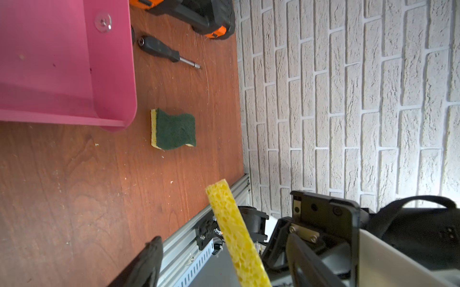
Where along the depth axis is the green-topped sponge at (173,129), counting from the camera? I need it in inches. The depth is 12.7 in.
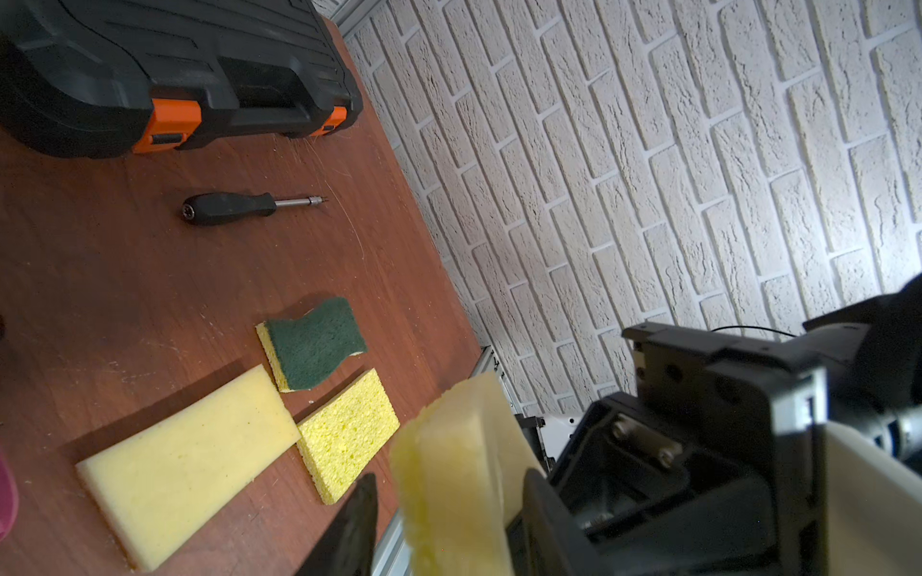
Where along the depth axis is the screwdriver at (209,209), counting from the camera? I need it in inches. The depth is 11.1 in.
